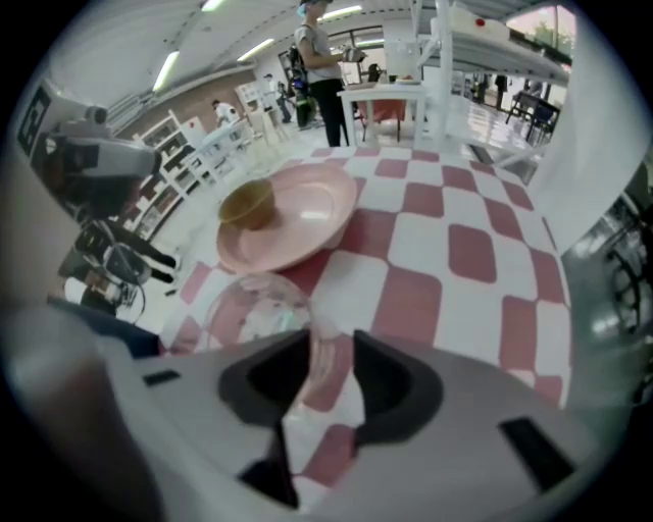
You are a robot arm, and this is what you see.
Say whether point [418, 332] sits closer to the lens than point [467, 201] does. -> yes
Compute the depth of point [445, 166] in camera coordinates. Answer in metres. Leave out the unit. -> 0.250
What's the depth of point [334, 327] in this frame? Answer in metres. Leave out the unit. -> 0.150
Which one is deeper in the image, point [361, 372] or point [394, 127]? -> point [394, 127]
